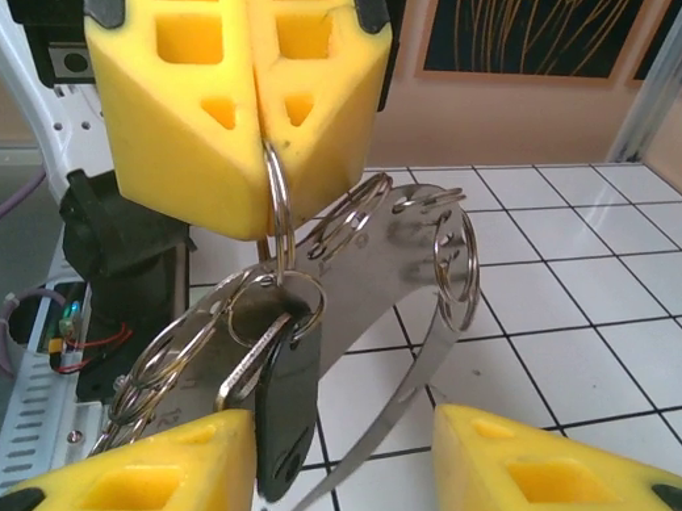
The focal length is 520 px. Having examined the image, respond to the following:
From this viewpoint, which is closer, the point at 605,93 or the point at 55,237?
the point at 55,237

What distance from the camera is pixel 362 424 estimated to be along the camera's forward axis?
1.371 ft

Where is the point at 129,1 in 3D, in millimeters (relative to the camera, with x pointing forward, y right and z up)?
(81, -34, 41)

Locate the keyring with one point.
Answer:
(276,199)

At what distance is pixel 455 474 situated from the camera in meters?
0.079

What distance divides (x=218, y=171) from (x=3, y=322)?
1.492 ft

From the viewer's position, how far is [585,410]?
454 mm

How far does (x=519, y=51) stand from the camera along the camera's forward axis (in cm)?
73.7

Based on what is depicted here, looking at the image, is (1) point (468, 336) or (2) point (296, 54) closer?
(2) point (296, 54)

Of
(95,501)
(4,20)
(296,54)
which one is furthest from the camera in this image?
(4,20)

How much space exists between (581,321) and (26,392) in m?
0.514

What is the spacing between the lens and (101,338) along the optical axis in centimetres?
43.6

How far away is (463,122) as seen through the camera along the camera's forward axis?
2.574 feet

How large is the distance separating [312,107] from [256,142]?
12 millimetres

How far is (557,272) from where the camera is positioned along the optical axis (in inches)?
23.38

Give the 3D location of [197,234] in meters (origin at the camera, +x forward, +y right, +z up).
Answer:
(0.567, -0.157, 0.023)

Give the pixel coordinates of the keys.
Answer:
(285, 402)

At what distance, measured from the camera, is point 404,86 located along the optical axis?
0.730 m
